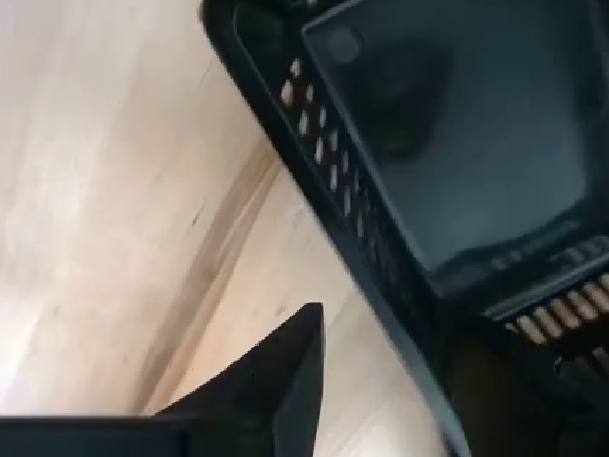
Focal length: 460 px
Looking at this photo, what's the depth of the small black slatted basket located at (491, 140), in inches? 5.9 inches
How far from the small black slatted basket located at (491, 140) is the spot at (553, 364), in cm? 10.0 centimetres
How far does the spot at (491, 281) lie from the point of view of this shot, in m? 0.174 metres
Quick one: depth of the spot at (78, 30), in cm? 13.8 centimetres
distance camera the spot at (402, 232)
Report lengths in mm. 162 millimetres
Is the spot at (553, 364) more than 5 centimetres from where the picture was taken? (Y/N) Y
